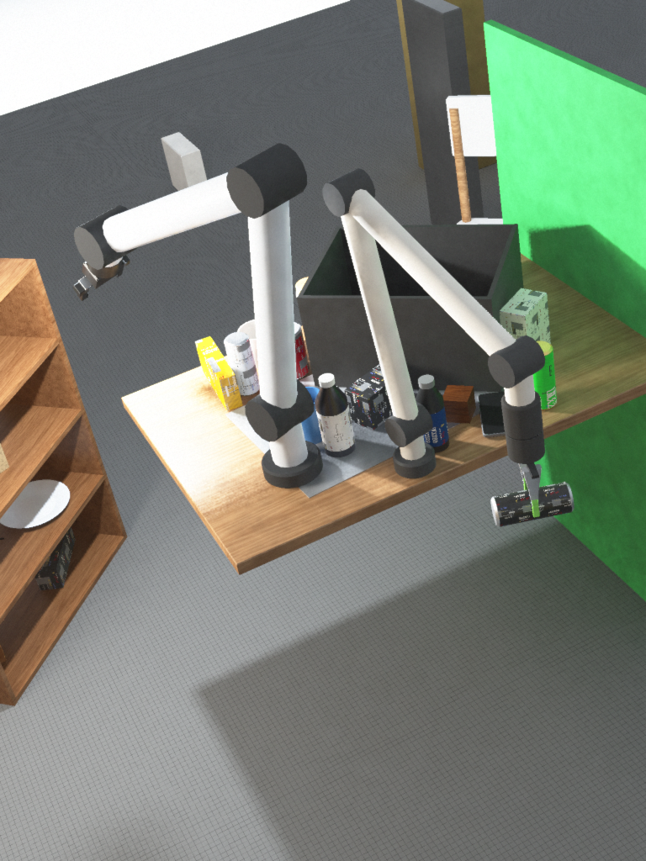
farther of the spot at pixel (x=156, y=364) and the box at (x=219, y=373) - the spot at pixel (x=156, y=364)
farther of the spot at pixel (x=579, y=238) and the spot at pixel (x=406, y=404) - the spot at pixel (x=579, y=238)
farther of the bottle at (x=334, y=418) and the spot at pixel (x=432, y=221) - the spot at pixel (x=432, y=221)
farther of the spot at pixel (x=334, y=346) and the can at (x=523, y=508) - the spot at pixel (x=334, y=346)
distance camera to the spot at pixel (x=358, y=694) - 10.4 feet
